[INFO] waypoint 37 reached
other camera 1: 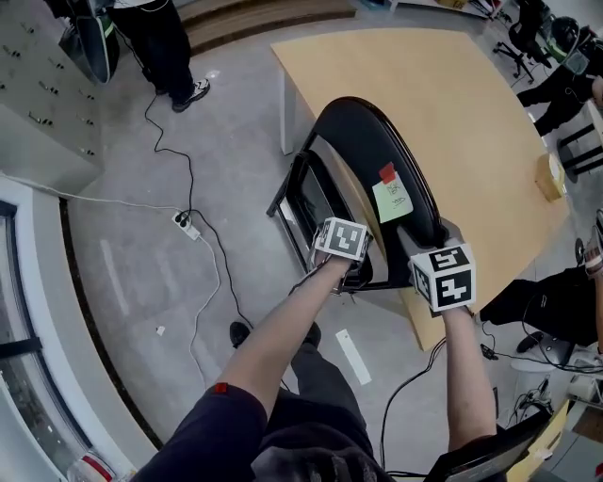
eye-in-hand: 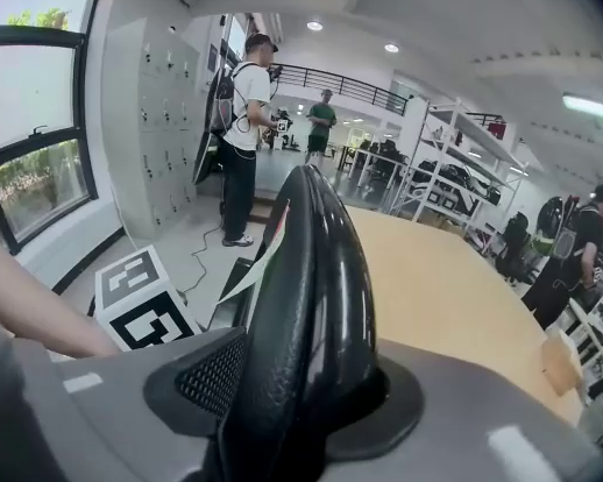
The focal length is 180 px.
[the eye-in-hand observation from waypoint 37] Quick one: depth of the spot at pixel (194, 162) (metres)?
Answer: 1.72 m.
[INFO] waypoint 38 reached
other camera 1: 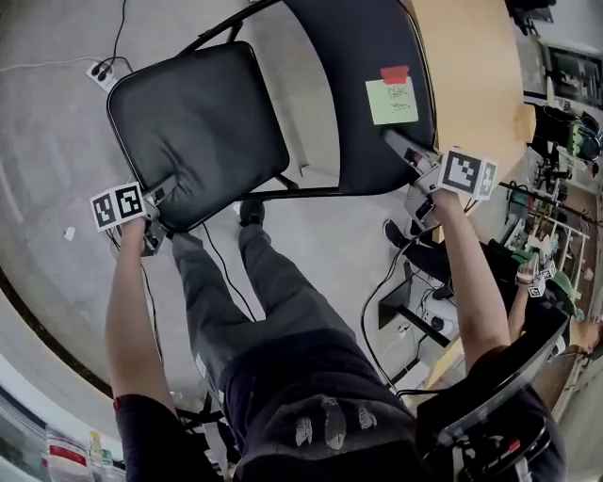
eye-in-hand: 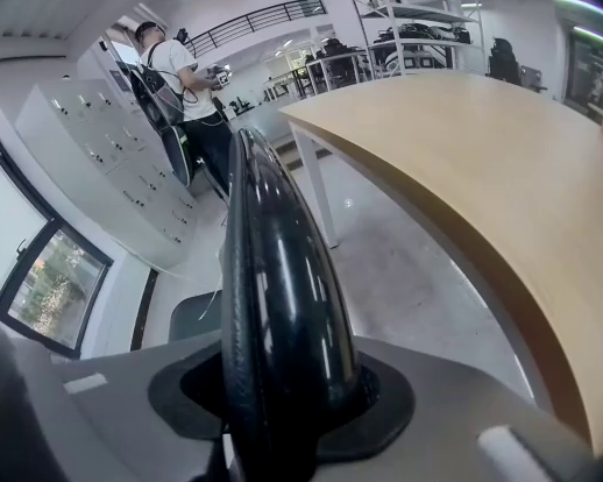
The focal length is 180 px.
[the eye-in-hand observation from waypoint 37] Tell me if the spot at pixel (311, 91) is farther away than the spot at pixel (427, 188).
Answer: yes
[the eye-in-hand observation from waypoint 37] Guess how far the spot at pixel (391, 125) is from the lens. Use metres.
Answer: Roughly 5.65 m.
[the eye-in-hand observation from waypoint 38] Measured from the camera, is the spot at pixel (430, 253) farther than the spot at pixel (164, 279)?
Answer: no
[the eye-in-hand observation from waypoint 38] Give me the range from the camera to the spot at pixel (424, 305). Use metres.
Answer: Around 0.70 m.
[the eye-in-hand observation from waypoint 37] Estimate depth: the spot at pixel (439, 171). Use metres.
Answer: Maybe 1.76 m.
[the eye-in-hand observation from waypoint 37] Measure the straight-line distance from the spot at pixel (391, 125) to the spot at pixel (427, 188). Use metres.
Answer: approx 5.65 m
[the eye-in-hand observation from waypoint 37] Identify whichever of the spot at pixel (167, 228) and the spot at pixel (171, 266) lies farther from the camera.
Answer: I think the spot at pixel (167, 228).
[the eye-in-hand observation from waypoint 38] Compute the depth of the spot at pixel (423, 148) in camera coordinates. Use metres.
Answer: Its depth is about 0.16 m.
